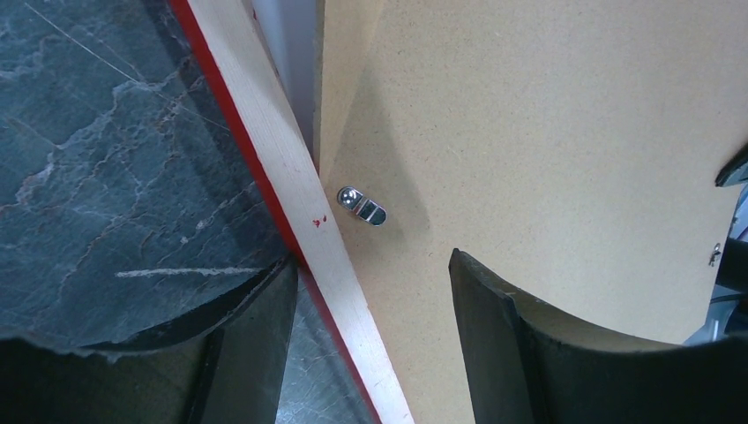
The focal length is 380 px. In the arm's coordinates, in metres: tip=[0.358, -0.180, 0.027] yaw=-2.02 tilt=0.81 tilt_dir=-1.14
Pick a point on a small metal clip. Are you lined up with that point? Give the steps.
Small metal clip: pixel (351, 199)
Spot straight below the gripper: (362, 252)
Offset right in the picture ≈ -0.006 m
Offset up in the picture ≈ 0.024 m
Picture right, in the arm's axes = (cos(yaw), sin(yaw)) = (cos(-2.02), sin(-2.02)) = (-0.434, -0.901)
Picture up, in the arm's axes = (-sin(yaw), cos(yaw)) = (0.901, -0.434)
Move = offset right * picture right + offset up * picture up = -0.006 * (-0.434, -0.901) + 0.024 * (0.901, -0.434) = (0.024, -0.005) m
Target = tip + move = (0.358, -0.180) + (0.024, -0.005) = (0.382, -0.185) m
Distance to move = sqrt(0.024^2 + (-0.005)^2) = 0.025 m
Lined up (within 0.02 m)? 0.025 >= 0.02, so no
